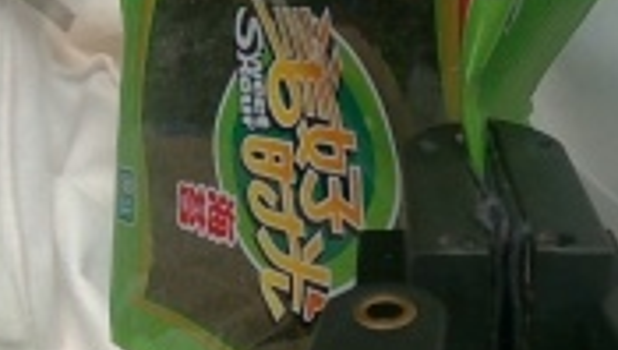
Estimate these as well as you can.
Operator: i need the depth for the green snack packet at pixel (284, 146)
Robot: The depth is 15.7 cm.
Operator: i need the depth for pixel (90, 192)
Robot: The depth is 27.5 cm.
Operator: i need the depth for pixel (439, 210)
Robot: The depth is 8.5 cm.
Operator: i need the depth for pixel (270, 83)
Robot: The depth is 15.9 cm.
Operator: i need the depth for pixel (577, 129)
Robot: The depth is 24.6 cm.
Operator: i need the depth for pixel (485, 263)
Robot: The depth is 7.7 cm.
